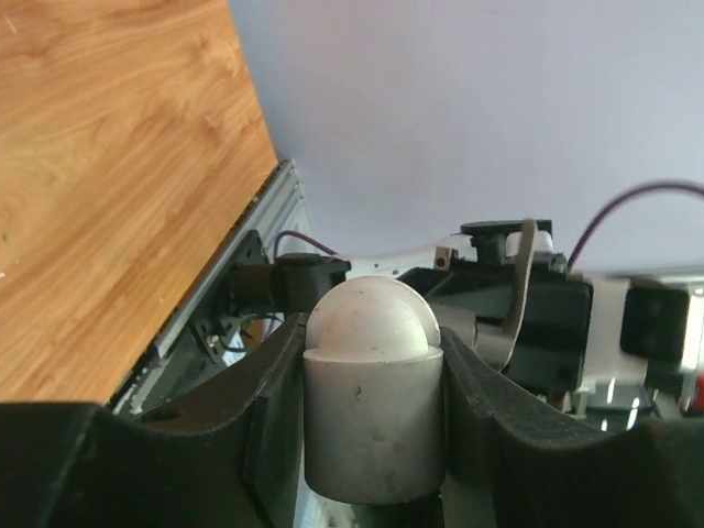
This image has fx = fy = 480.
<question>what depth is the surface at (459, 74) at
Answer in a sentence.</question>
<answer>The surface at (459, 74) appears at a camera distance of 69.5 cm.</answer>
<question>What depth would a depth sensor at the camera report for the surface at (204, 396)? Answer in a sentence.</question>
<answer>The surface at (204, 396) sits 8.4 cm from the camera.</answer>
<question>Please give distance of the surface at (53, 135) from the surface at (74, 356). Answer in a sentence.</question>
<answer>The distance from the surface at (53, 135) to the surface at (74, 356) is 17.0 cm.</answer>
<question>what's the real distance the surface at (204, 396) to the surface at (459, 74)
Answer in a sentence.</question>
<answer>The distance of the surface at (204, 396) from the surface at (459, 74) is about 70.6 cm.</answer>
<question>I want to know how far the surface at (362, 54) is from the camera. Answer in a sentence.</question>
<answer>From the lens, the surface at (362, 54) is about 70.5 cm away.</answer>
